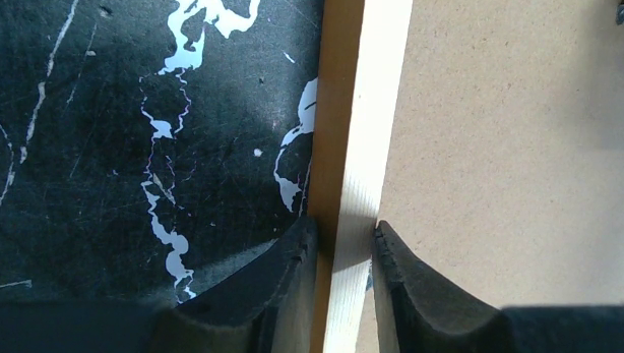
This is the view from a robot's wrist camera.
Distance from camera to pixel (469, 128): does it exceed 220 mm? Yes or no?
no
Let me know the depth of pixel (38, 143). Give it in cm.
10.7 cm
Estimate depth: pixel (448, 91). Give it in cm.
14.2 cm
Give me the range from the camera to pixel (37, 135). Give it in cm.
10.6 cm
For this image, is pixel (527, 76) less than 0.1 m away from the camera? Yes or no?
no
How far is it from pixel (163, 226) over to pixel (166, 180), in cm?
1.5 cm
